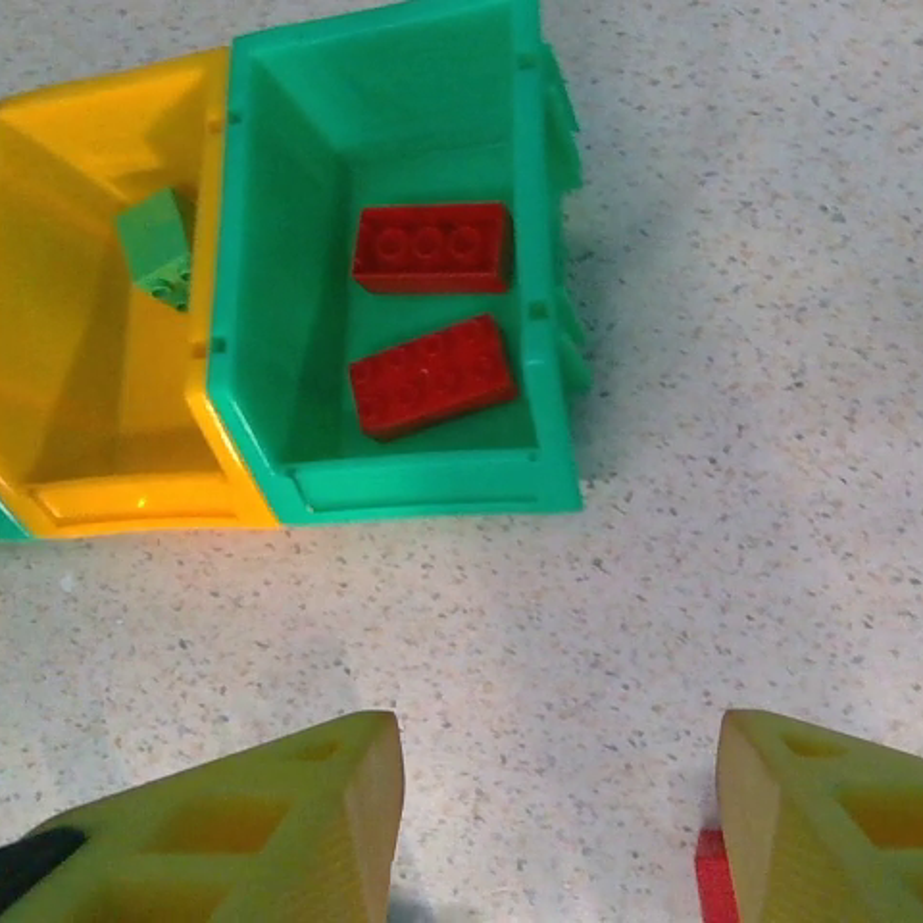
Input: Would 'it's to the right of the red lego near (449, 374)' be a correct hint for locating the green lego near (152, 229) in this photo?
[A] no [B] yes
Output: [A] no
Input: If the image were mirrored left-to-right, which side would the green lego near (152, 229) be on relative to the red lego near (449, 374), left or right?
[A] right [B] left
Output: [A] right
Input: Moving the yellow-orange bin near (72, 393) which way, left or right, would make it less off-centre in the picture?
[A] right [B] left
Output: [A] right
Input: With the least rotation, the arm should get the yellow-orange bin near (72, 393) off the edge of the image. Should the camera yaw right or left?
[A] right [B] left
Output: [A] right
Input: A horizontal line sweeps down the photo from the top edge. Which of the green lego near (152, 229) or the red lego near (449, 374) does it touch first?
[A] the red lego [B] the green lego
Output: [B] the green lego
